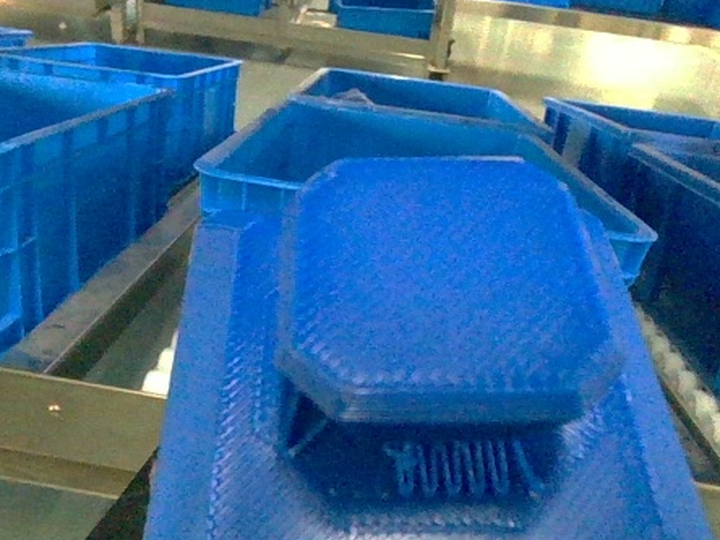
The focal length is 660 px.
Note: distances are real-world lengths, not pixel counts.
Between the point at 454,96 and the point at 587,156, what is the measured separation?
0.35m

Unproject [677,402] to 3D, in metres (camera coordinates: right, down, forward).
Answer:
(0.288, 0.121, 0.609)

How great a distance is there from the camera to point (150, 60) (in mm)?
1245

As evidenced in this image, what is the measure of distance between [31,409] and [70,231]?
0.548 ft

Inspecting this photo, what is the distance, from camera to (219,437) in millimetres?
63

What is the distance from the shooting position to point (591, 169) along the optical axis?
3.189ft

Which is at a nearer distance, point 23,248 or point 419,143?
point 23,248

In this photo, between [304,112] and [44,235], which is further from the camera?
[304,112]

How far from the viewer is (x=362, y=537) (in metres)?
0.06

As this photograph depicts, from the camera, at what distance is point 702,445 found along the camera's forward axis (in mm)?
563

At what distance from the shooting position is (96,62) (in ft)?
4.11

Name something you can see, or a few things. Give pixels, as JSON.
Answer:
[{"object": "open blue bin", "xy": [427, 137]}]

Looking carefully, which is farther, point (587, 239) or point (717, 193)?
point (717, 193)

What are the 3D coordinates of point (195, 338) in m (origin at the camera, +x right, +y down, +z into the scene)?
(-0.017, 0.007, 0.067)

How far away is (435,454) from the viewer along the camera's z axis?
64mm

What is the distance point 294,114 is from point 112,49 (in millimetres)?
637

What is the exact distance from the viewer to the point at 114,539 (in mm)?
66

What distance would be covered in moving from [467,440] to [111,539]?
0.04m
